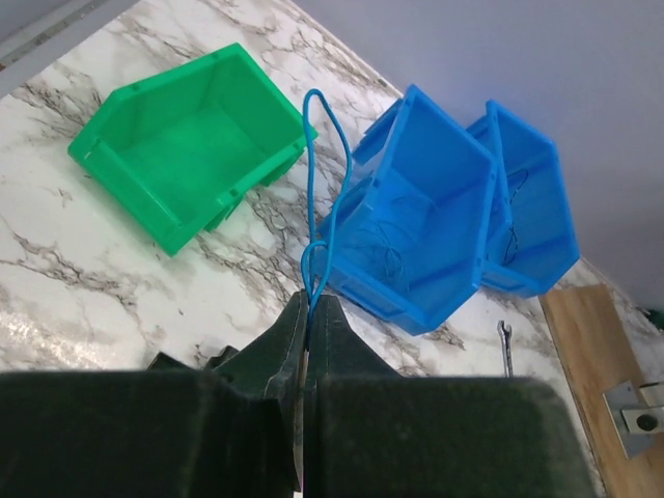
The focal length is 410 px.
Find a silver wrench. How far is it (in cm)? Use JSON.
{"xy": [503, 329], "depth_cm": 58.0}
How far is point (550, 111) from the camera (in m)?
0.60
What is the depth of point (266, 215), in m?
0.44
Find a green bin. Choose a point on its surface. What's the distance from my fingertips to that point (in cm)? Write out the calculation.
Where the fingertips would meet: at (317, 305), depth ≈ 14.9 cm
Green bin: at (181, 140), depth ≈ 41.1 cm
Ahead = object depth - fingertip depth = 41.1 - 14.9 = 26.2 cm
Right of the fingertips ≈ -15.0 cm
Down from the fingertips ≈ -13.4 cm
Straight-line distance = √(ahead² + right² + down²) = √(26.2² + (-15.0)² + (-13.4)²) = 33.0 cm
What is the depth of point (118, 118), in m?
0.33
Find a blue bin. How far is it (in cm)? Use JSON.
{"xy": [416, 204], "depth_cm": 56.8}
